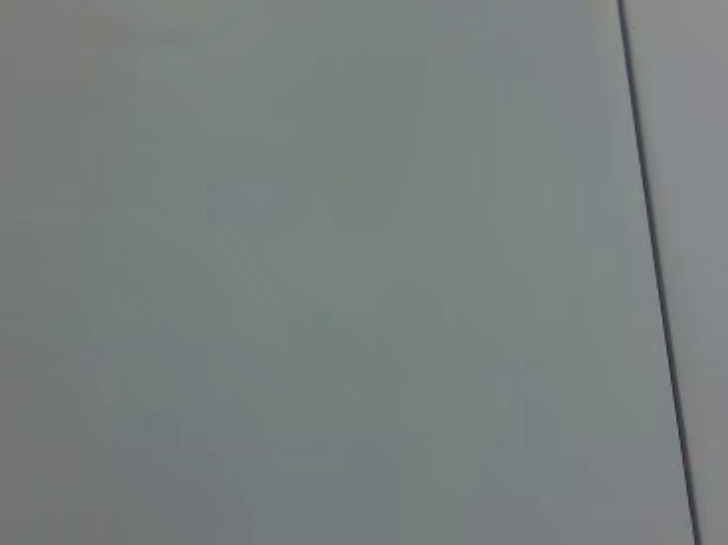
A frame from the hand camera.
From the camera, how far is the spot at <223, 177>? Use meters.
0.692 m
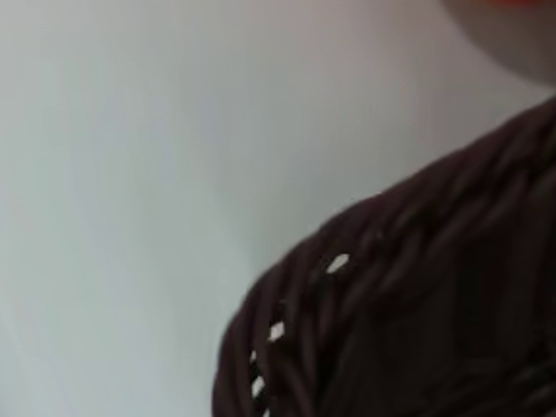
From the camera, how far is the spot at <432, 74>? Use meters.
0.316 m
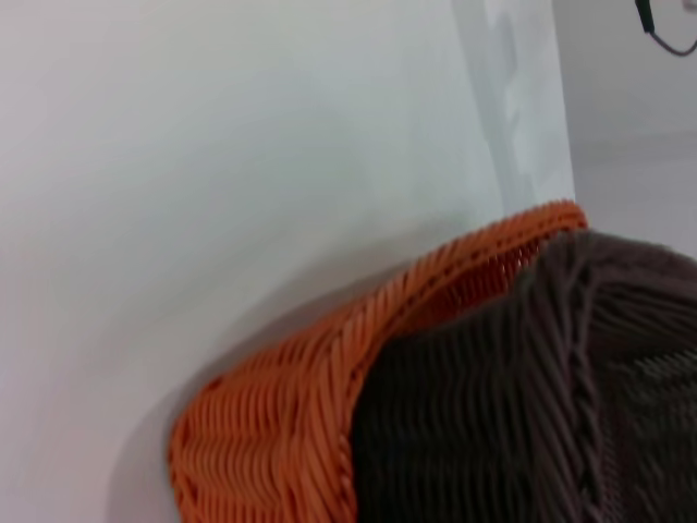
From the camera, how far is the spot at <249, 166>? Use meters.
0.286 m
